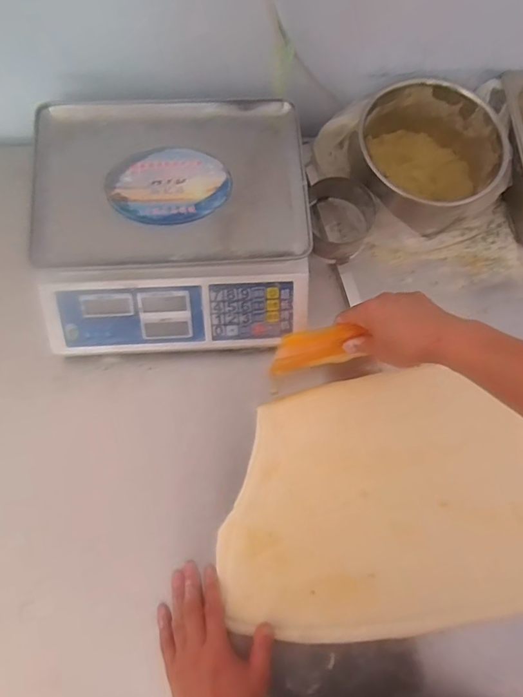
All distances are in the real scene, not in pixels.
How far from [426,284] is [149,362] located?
41.7 cm

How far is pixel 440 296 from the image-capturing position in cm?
71.2

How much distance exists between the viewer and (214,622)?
0.563 m

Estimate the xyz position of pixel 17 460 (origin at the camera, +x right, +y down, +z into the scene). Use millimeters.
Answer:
(-322, 148, 643)

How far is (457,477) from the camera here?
63.6 centimetres

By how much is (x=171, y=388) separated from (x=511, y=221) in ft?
1.838

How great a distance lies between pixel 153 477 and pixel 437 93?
66.3cm

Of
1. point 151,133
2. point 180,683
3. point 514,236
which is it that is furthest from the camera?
point 514,236

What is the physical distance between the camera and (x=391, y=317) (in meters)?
0.533

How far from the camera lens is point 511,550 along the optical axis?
62.9cm

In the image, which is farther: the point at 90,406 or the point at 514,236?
the point at 514,236

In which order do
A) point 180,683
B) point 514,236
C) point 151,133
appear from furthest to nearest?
1. point 514,236
2. point 151,133
3. point 180,683

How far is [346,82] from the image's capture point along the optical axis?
73.6 cm

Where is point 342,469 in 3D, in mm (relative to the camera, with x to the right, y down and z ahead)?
(102, 154, 616)

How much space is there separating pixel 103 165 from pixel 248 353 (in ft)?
1.001

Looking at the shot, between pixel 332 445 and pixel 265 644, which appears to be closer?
pixel 265 644

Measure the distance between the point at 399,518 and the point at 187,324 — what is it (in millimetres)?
363

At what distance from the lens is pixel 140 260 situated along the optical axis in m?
0.590

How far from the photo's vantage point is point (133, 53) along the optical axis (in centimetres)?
79.8

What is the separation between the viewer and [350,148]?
732mm

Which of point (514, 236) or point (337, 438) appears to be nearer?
point (337, 438)

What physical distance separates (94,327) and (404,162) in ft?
1.698

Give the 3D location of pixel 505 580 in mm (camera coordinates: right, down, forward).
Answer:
(310, 295, 618)
